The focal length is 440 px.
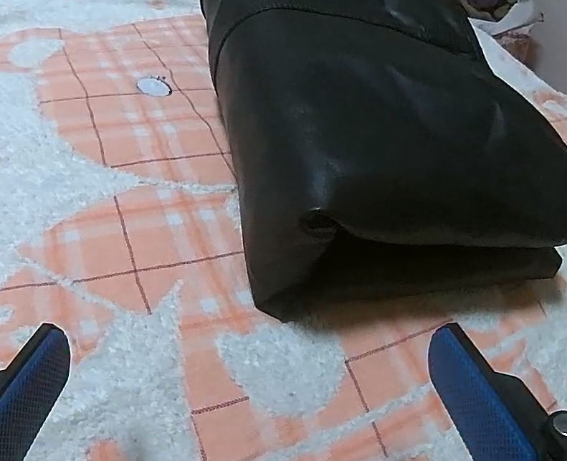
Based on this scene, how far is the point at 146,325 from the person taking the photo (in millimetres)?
183

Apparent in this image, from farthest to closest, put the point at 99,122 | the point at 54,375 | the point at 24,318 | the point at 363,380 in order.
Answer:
the point at 99,122
the point at 363,380
the point at 24,318
the point at 54,375

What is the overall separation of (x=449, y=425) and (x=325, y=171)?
13.5 cm

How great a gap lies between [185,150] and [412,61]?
0.491ft

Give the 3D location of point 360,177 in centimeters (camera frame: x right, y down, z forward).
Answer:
(2.9, -2.0, 16.4)

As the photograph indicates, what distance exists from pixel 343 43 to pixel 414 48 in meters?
0.050

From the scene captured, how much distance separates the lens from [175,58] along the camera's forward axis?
13.78 inches

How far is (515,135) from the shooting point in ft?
0.672

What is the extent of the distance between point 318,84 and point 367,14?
104 mm

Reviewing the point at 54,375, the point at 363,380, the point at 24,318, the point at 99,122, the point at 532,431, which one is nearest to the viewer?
the point at 532,431

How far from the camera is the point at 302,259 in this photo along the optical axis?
0.580ft

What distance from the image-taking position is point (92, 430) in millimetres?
143

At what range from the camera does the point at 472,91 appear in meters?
0.217

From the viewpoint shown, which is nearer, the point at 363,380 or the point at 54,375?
the point at 54,375

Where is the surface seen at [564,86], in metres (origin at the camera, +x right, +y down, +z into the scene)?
(1.182, -0.574, 1.493)

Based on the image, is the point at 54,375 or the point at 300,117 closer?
the point at 54,375

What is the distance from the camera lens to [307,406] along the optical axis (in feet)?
0.583

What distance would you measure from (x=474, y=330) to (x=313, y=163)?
14.2 centimetres

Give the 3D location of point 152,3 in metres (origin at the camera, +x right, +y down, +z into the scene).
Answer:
(-0.140, -0.248, 0.422)

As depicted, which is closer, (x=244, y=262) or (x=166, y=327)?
(x=166, y=327)

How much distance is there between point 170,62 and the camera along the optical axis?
344 mm

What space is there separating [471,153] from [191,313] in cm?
14.8

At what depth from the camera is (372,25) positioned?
0.250 metres
